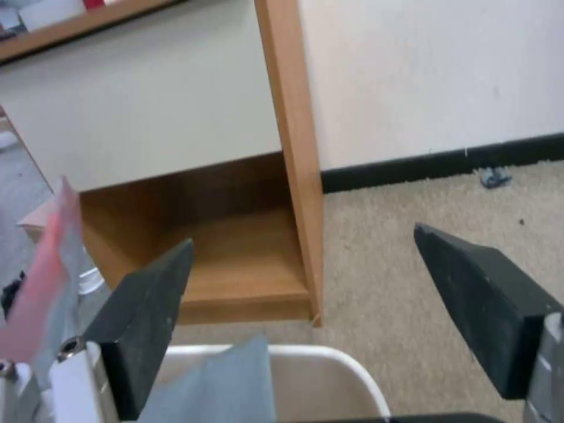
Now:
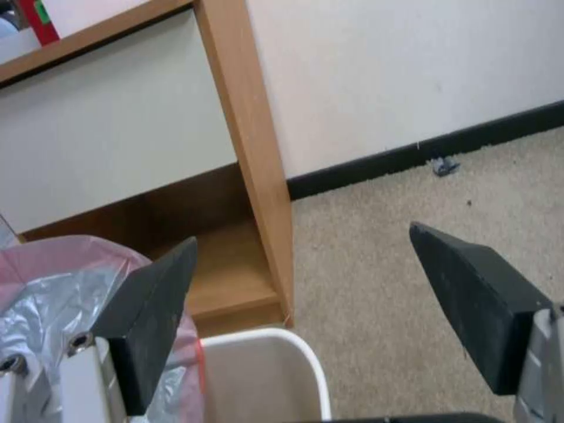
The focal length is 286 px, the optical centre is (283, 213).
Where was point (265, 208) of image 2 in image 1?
[303, 202]
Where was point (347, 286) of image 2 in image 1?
[380, 293]
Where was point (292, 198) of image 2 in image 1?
[324, 191]
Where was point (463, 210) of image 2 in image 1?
[514, 228]
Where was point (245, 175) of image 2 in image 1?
[287, 163]
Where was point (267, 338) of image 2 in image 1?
[321, 357]
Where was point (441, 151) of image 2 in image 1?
[491, 161]
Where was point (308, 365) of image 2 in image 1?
[370, 399]
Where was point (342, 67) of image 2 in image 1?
[392, 59]
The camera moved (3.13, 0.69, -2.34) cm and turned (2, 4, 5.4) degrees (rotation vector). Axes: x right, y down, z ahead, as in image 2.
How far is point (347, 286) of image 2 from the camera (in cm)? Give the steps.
Match in image 1: (380, 293)
Lens distortion: small, but non-square pixels can throw off triangulation
Estimated depth ~ 59.0 cm
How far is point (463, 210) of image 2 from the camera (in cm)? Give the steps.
Match in image 1: (514, 228)
Lens distortion: small
With the camera's turn undone = (514, 228) rotated by (-2, -4, -5.4) degrees = (484, 217)
Shift in x = 484 - 463 = 21 px
Pixels from centre = 484 - 283 = 201 px
Depth = (focal length * move right - pixels from centre * move ahead) / shift = (286 * 3.13 - 201 * (-2.34)) / 21 = (895.18 - (-470.34)) / 21 = 1365.52 / 21 = 65.0 cm
